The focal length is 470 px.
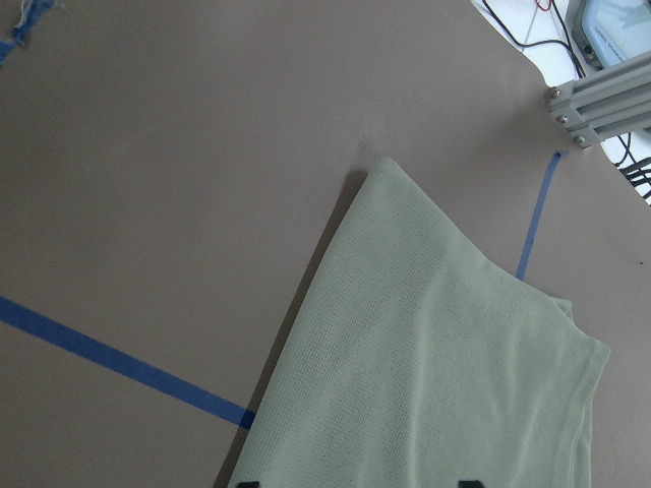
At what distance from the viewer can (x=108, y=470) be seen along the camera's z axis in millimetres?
239

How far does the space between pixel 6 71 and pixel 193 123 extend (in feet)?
0.312

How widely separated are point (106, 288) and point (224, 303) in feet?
0.213

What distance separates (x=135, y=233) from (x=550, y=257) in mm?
374

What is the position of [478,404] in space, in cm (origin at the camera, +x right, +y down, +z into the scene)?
(12.2, 12.6, 37.9)

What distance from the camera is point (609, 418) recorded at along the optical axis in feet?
1.548

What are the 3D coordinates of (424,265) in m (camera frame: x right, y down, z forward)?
(0.077, 0.015, 0.368)

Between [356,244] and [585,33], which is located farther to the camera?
[585,33]

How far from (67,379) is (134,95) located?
15.7 cm

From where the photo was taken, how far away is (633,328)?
20.36 inches

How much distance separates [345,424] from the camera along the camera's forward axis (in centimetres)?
31.0

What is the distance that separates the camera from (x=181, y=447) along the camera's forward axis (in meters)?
0.259

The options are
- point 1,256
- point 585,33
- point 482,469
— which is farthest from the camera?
point 585,33

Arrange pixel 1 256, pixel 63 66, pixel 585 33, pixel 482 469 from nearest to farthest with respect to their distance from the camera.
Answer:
pixel 1 256 < pixel 63 66 < pixel 482 469 < pixel 585 33

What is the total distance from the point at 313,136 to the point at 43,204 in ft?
0.559

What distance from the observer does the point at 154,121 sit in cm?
27.1

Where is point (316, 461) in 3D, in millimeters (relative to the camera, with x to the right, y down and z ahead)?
(-6, 134, 296)

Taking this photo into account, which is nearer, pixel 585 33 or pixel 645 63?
pixel 645 63

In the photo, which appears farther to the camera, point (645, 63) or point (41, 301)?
point (645, 63)

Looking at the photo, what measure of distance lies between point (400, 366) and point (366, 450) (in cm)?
6.3

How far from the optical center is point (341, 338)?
32.0 cm

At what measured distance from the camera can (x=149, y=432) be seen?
25.1cm

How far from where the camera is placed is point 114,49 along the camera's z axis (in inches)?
10.41
